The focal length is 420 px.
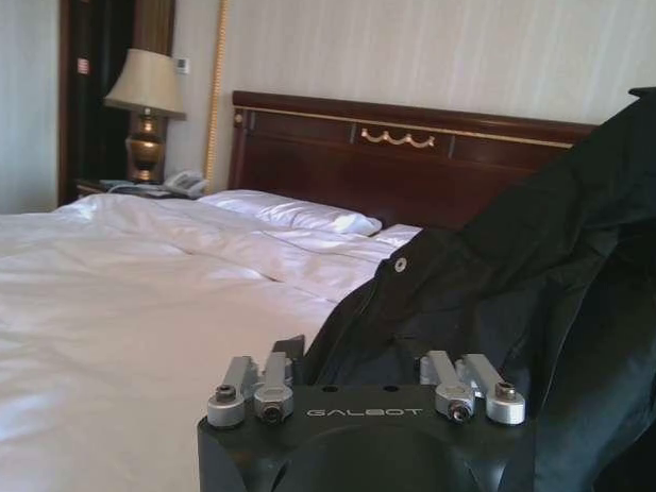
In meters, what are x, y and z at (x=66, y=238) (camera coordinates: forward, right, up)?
(1.148, -0.721, 0.020)

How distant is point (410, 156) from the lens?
1.941m

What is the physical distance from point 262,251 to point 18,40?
3.025 meters

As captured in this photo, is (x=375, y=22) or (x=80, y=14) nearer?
(x=375, y=22)

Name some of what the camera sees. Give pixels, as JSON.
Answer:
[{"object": "jacket", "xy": [540, 269]}]

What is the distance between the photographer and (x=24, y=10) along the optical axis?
2.911m

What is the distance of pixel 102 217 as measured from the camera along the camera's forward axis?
1.491 meters

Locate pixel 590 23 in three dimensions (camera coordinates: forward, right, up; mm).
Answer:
(1607, 1009, 855)

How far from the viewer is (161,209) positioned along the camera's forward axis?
1.422 metres

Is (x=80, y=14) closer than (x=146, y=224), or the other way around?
(x=146, y=224)

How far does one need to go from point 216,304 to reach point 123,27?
3321 millimetres

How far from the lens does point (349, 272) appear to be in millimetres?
1035

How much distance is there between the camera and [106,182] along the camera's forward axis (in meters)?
2.290

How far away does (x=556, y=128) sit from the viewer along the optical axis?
1.647 metres

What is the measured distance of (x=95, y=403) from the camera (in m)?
0.495

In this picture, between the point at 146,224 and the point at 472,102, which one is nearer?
the point at 146,224

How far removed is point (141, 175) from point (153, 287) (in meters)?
1.844

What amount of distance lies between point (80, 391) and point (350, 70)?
6.342 ft
